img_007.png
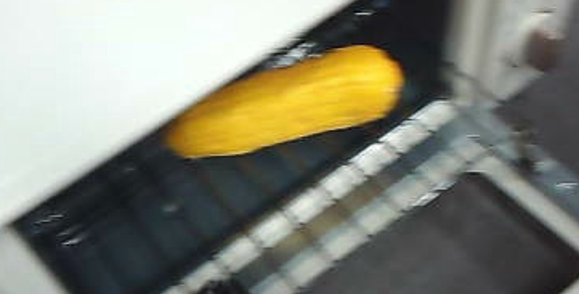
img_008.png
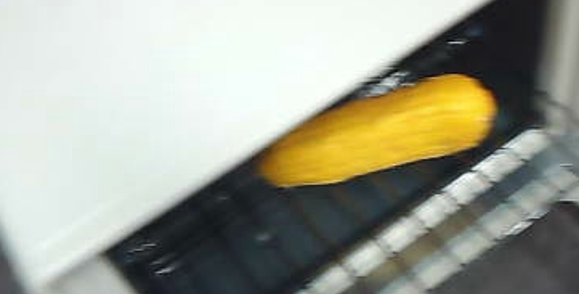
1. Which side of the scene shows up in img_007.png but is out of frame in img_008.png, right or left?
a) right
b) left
a
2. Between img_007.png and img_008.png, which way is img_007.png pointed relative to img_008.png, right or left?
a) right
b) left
a
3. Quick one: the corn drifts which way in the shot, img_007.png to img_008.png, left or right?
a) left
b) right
b
